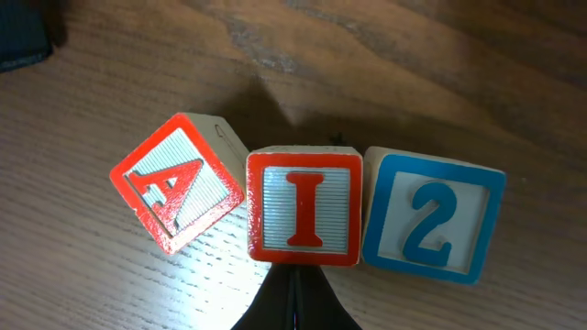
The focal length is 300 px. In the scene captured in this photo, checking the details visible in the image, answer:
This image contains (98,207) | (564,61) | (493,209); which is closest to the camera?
(493,209)

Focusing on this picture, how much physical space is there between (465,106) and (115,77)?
0.412ft

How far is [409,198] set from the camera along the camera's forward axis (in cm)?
7.4

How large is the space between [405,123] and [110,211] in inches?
4.60

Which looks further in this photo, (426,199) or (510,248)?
(510,248)

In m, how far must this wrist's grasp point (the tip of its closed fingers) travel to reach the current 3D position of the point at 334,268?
0.022

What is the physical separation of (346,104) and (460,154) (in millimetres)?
42

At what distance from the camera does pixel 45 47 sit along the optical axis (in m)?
0.109

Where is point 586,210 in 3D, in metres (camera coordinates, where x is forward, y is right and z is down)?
(0.097, 0.097, 0.015)

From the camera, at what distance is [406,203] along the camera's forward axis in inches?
2.91

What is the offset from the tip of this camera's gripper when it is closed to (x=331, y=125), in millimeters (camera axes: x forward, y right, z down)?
(9, 14, -48)

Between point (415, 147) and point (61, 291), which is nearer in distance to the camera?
point (415, 147)

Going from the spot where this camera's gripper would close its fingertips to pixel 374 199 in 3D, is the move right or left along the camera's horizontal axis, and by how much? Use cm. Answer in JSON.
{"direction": "right", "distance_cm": 2.1}

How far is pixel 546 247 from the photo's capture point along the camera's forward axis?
0.326 feet

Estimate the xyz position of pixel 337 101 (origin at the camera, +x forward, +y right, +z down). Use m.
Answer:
(0.102, 0.016, -0.021)

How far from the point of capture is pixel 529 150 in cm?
9.7

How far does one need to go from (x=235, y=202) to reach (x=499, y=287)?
96 millimetres

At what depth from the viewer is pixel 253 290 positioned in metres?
0.114

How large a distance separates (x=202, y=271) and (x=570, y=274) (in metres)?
0.130

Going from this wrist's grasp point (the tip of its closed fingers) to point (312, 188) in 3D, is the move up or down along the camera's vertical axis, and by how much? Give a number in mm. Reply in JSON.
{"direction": "up", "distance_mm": 29}

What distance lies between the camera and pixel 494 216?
0.072m

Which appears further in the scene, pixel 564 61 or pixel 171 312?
pixel 171 312

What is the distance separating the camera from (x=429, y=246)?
0.074m

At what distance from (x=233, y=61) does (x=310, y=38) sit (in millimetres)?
28

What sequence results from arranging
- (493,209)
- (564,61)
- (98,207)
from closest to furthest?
(493,209)
(564,61)
(98,207)

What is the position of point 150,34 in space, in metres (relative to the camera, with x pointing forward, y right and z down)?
(0.108, -0.051, -0.047)

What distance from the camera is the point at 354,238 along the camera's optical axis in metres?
0.074
